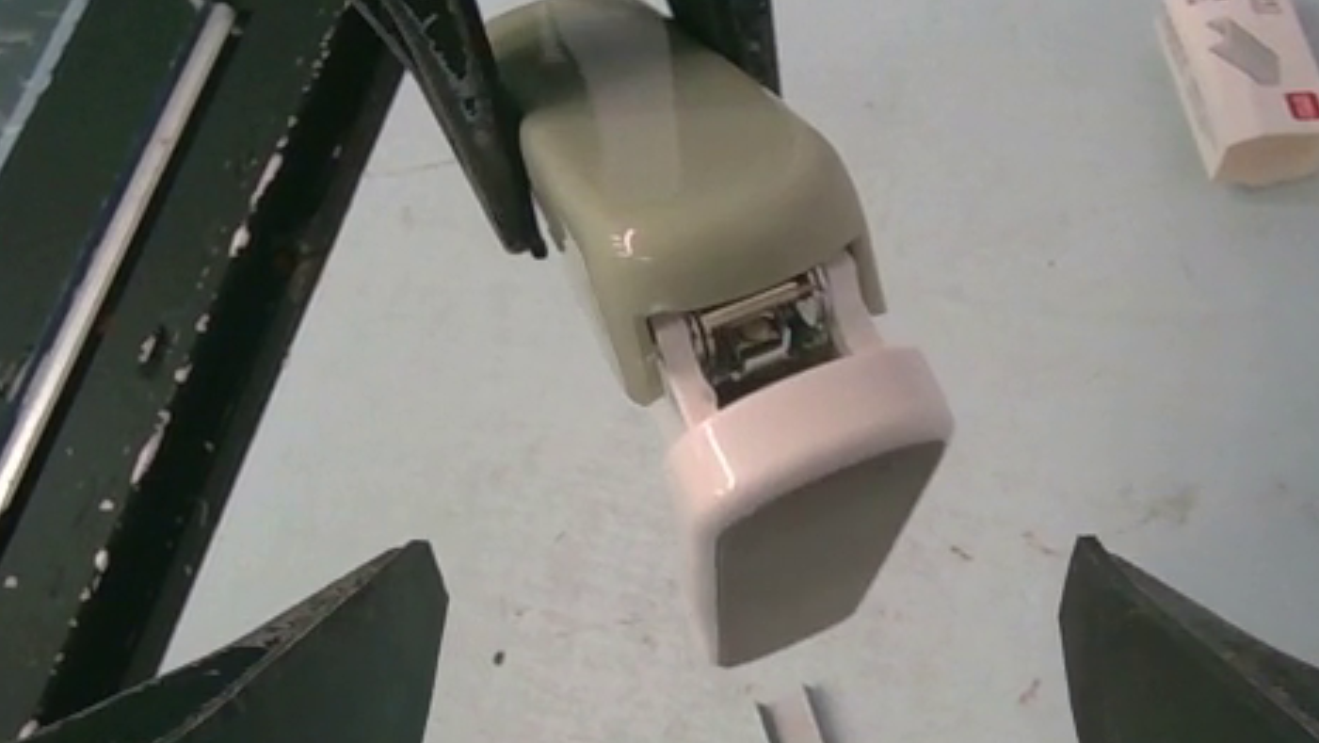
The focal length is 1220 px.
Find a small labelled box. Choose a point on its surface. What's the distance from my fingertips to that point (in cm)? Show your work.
Where the fingertips would meet: at (745, 582), depth ≈ 14.9 cm
Small labelled box: at (1261, 105), depth ≈ 29.6 cm
Ahead = object depth − fingertip depth = 29.6 − 14.9 = 14.7 cm
Right of the fingertips ≈ 12.4 cm
Down from the fingertips ≈ -9.9 cm
Straight-line distance = √(ahead² + right² + down²) = √(14.7² + 12.4² + (-9.9)²) = 21.6 cm
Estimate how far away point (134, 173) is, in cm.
42.5
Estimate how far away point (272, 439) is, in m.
0.371
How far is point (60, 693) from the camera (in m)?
0.361
